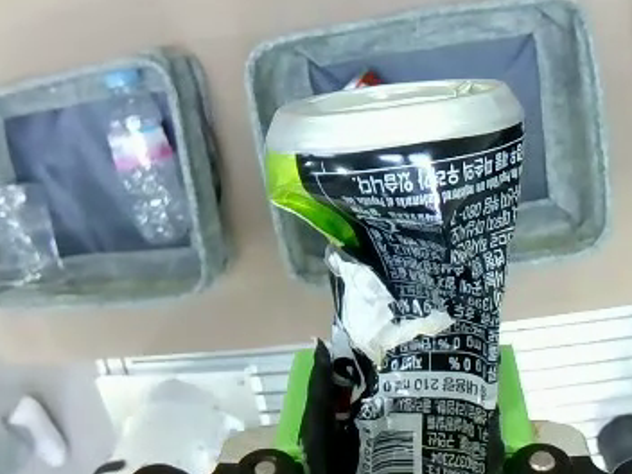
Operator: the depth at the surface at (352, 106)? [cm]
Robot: Approx. 11.7 cm
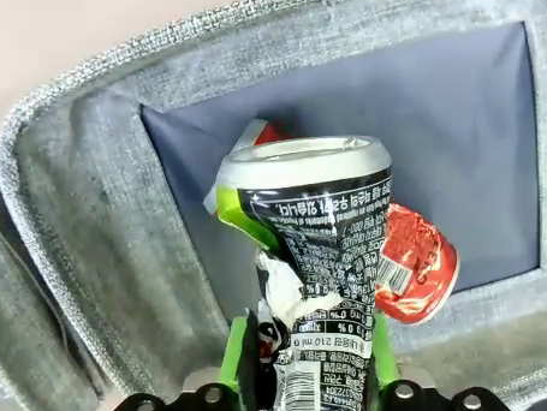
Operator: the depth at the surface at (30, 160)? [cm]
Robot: Approx. 15.6 cm
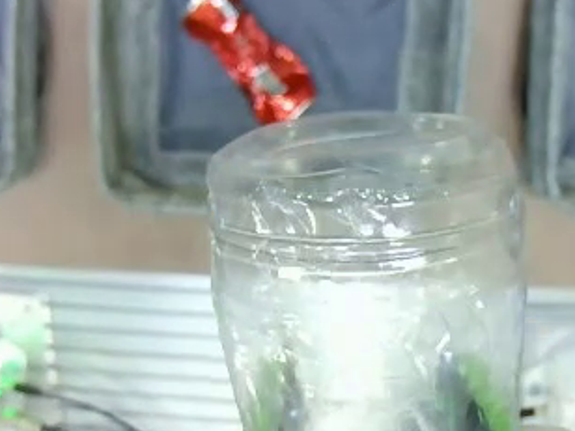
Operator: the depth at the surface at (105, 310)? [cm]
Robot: Approx. 81.2 cm
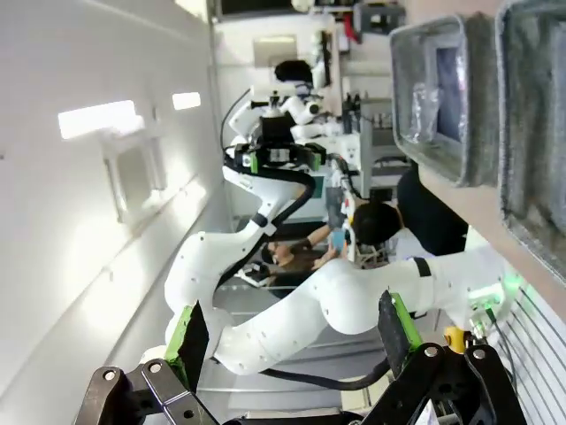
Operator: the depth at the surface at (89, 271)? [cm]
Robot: Approx. 217.8 cm
